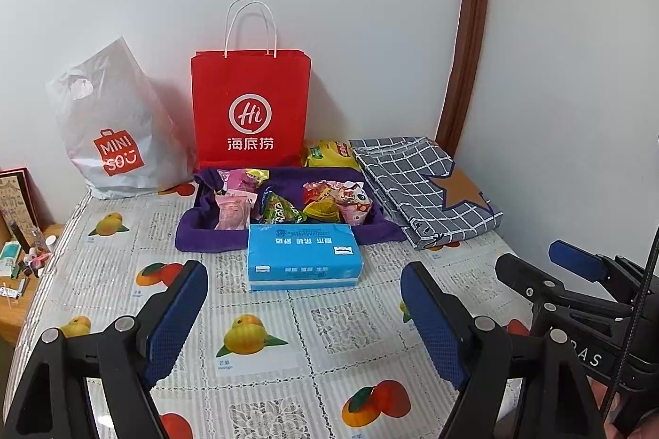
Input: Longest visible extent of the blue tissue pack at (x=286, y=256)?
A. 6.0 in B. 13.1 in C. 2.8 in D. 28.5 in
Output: A
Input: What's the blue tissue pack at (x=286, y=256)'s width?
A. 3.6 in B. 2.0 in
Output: A
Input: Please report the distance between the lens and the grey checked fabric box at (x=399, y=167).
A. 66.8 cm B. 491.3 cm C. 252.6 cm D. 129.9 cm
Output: A
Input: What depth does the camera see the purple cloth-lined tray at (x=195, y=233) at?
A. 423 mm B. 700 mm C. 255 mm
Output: A
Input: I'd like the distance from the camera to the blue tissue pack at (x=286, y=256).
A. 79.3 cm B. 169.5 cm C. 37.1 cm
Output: C
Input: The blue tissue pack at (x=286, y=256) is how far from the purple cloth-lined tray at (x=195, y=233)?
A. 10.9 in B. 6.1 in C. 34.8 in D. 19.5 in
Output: B
